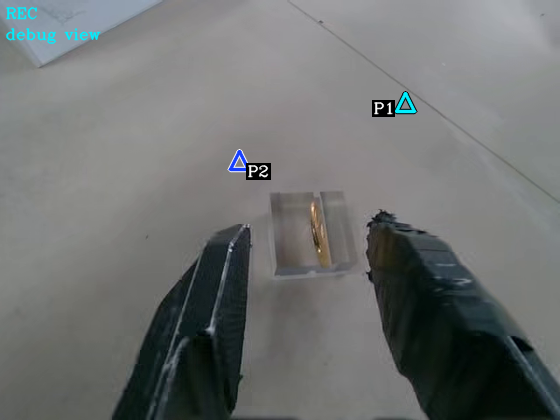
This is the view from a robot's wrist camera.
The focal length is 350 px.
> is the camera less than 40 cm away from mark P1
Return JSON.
{"answer": true}
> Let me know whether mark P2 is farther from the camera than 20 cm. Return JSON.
{"answer": false}
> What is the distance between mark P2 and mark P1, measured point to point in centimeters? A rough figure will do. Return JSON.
{"answer_cm": 9}
